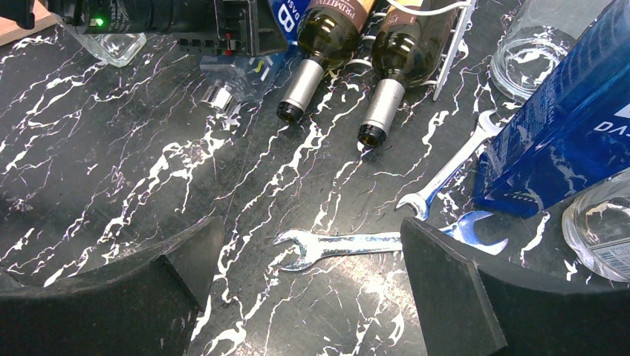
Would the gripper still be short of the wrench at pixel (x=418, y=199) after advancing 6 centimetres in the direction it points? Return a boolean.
True

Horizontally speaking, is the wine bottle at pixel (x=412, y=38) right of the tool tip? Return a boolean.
True

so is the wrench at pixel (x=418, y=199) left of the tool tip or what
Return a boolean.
False

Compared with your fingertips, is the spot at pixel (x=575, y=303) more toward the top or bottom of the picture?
Bottom.

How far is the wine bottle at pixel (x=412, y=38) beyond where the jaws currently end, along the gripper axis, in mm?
Roughly 242 millimetres.

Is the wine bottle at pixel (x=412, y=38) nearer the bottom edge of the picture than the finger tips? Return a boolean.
False.

